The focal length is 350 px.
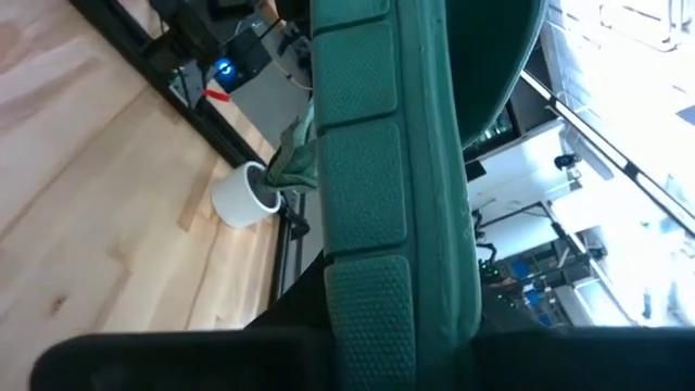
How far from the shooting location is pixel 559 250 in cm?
426.3

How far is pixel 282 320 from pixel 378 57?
0.05 meters

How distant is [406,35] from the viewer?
71 millimetres

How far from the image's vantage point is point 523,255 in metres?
4.37

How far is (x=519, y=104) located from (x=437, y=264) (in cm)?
594.3

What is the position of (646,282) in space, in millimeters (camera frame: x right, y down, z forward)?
(3598, 1082, 4188)

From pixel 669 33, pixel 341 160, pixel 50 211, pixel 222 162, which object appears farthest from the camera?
pixel 669 33

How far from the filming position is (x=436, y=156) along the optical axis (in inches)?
2.56

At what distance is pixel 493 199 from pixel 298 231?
4.63 m

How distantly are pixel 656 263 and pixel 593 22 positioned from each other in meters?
2.85

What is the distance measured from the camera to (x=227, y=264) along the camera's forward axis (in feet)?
1.81

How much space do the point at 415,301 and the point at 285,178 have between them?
0.51 meters

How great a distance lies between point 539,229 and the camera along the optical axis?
4.17 m

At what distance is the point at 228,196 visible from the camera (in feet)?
1.89

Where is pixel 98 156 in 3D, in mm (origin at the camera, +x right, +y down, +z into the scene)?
(-302, -43, 429)

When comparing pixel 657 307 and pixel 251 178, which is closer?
pixel 251 178

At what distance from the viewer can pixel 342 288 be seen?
0.06 metres

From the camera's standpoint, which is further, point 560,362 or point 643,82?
point 643,82

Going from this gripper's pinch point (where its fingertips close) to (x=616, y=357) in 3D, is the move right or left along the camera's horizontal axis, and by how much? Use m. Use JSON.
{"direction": "right", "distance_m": 0.018}

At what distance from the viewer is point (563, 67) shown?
14.241 feet

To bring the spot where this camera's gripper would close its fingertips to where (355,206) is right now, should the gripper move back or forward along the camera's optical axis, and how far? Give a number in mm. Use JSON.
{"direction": "back", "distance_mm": 43}

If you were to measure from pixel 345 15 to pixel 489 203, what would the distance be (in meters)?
5.14

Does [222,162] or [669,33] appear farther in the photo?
[669,33]

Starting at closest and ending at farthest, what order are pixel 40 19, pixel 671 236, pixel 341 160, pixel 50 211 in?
pixel 341 160, pixel 50 211, pixel 40 19, pixel 671 236

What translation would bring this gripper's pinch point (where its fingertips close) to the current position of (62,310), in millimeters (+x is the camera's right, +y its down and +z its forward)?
(-274, 91, 217)

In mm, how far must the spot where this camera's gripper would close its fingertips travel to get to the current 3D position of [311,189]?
468

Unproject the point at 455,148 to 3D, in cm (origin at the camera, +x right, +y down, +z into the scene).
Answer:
(2.1, -0.8, 6.7)
